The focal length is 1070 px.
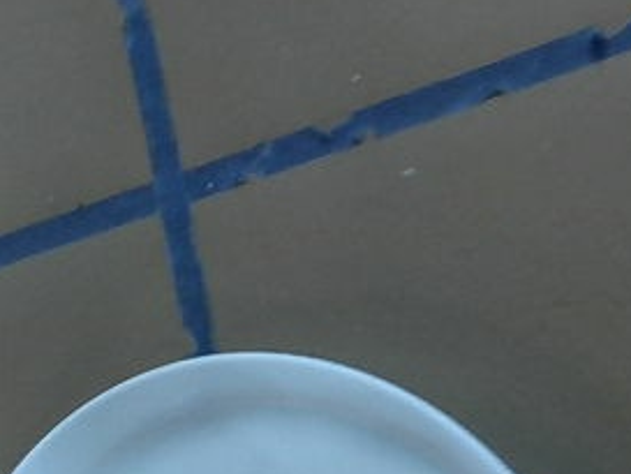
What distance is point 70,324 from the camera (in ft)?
1.058

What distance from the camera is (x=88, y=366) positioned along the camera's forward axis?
0.318m

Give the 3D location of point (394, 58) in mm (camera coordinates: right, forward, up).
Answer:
(22, 298, 50)

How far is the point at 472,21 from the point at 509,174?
4.4 centimetres

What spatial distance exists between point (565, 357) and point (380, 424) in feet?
0.162

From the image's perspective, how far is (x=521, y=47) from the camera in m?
0.286

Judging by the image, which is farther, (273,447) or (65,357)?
(65,357)

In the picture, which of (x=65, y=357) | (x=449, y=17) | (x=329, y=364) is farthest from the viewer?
(x=65, y=357)

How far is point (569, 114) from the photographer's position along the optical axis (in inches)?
10.98

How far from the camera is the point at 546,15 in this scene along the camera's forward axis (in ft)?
0.933

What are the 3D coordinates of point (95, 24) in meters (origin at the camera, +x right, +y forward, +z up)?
(-0.069, 0.334, 0.067)

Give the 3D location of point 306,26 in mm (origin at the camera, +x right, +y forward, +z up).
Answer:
(-3, 309, 61)

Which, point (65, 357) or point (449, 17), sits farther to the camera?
point (65, 357)

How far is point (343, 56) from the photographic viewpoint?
11.94 inches

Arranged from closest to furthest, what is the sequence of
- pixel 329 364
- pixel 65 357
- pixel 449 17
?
pixel 329 364 < pixel 449 17 < pixel 65 357

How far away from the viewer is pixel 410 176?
0.291m

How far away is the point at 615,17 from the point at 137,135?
14.2 centimetres

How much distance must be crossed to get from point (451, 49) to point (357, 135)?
35 mm

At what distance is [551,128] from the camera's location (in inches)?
11.02

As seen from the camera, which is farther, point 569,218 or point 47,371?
point 47,371

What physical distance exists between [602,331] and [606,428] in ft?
0.078

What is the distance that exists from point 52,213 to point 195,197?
49 mm

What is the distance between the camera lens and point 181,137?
0.318m
